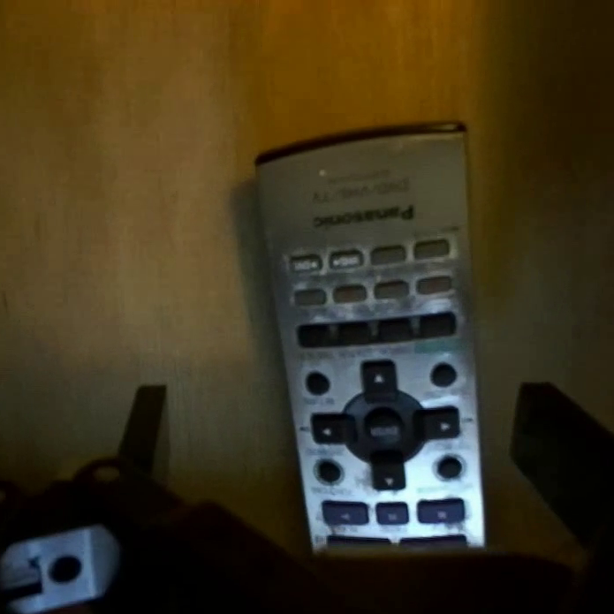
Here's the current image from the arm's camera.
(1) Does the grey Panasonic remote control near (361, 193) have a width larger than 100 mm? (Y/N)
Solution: N
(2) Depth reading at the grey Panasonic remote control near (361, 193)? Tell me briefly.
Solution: Close to 159 mm.
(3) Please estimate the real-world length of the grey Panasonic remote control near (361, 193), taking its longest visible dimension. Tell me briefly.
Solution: 114 mm.
